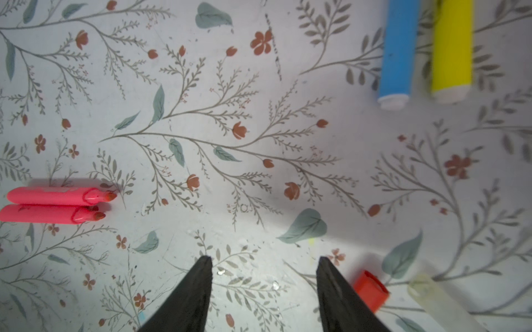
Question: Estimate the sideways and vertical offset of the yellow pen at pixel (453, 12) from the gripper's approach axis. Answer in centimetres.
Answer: right by 10.1 centimetres, up by 10.9 centimetres

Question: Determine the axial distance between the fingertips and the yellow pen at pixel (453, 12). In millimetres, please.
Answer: 57 millimetres

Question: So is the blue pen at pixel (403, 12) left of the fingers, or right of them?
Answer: right

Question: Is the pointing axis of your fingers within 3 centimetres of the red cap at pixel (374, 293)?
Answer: no

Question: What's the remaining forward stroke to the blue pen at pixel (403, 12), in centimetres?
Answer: 6.6 centimetres

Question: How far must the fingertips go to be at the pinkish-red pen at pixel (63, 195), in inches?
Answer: 7.3 inches

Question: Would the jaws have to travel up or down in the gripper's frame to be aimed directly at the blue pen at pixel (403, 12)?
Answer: up

